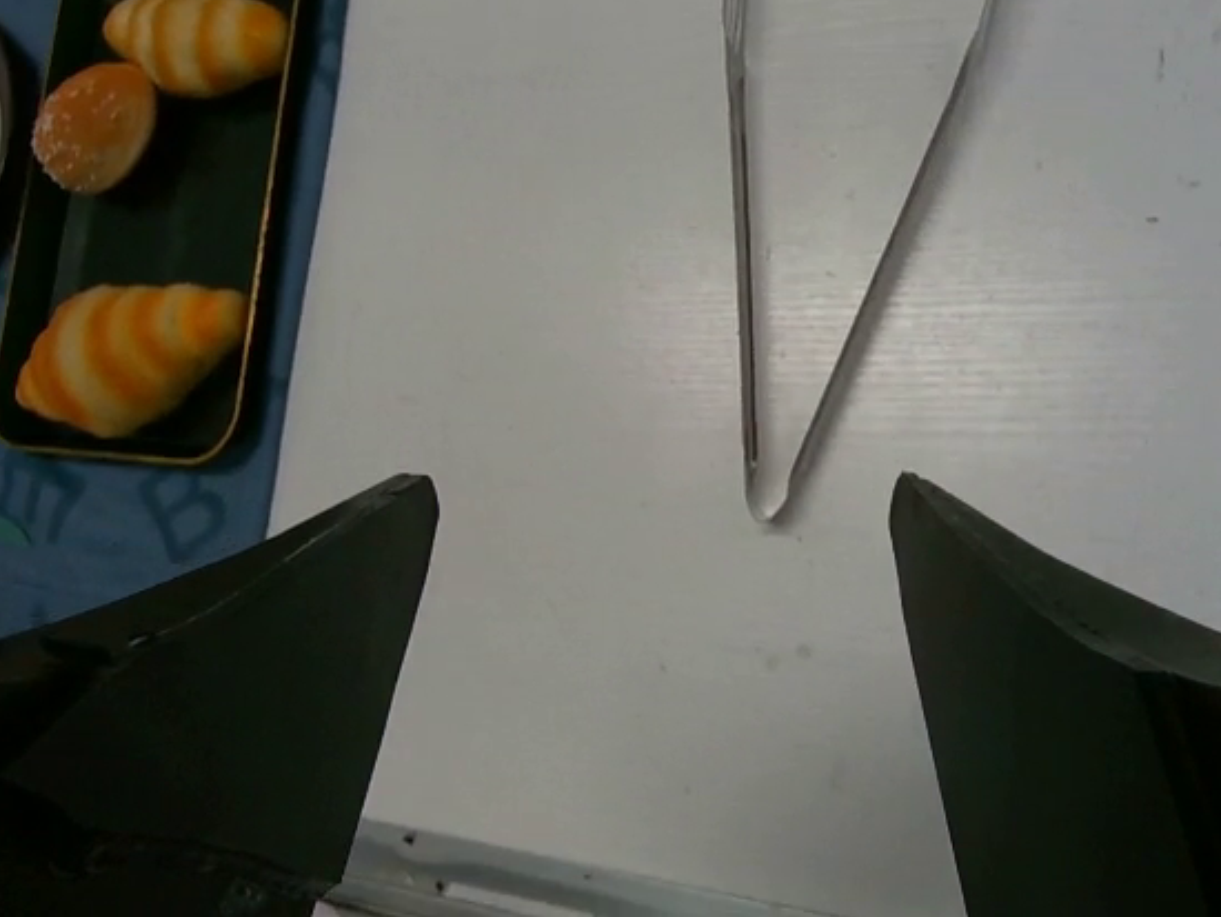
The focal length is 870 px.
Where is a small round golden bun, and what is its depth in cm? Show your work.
Location: (92, 132)
Endpoints: (63, 187), (126, 62)
Span in pixels = sqrt((126 - 63)**2 + (187 - 62)**2) = 140 px
Physical span ~ 8.1 cm
Distance from the camera = focal length * physical span / span in pixels = 870 * 8.1 / 140 = 50.3 cm
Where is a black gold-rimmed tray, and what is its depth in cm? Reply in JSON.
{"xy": [192, 218], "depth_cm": 50.2}
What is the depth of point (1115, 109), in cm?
37.2
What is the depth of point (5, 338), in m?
0.507
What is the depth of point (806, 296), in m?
0.400
